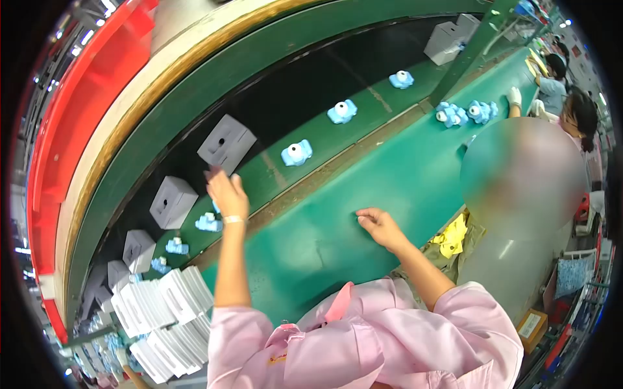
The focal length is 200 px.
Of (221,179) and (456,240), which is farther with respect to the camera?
(456,240)

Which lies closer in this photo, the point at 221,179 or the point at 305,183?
the point at 221,179

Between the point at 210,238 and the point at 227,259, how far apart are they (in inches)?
10.22

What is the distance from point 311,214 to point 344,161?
0.573 feet

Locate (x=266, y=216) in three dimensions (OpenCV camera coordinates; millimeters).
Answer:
(-139, 58, 543)

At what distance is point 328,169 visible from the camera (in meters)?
0.552

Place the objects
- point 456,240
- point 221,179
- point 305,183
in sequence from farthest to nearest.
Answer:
point 456,240
point 305,183
point 221,179

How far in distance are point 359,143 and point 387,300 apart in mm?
425

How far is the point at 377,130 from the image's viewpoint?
0.564 meters

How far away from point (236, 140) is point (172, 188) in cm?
25.3

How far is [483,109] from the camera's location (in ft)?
1.578

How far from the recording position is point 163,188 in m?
0.489

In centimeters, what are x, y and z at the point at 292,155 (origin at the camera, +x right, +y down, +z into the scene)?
(-6.6, -11.0, 54.0)

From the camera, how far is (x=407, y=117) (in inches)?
21.87

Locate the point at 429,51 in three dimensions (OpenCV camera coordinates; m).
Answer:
(0.473, -0.603, 0.568)

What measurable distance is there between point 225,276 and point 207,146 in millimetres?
365

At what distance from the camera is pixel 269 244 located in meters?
0.529

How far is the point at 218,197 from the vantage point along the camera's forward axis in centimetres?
40.6

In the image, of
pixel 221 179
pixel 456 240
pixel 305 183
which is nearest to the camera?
pixel 221 179

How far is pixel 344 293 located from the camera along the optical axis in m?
0.404

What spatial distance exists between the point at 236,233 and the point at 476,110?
84.2cm

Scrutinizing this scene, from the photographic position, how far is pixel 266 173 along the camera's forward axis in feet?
1.885
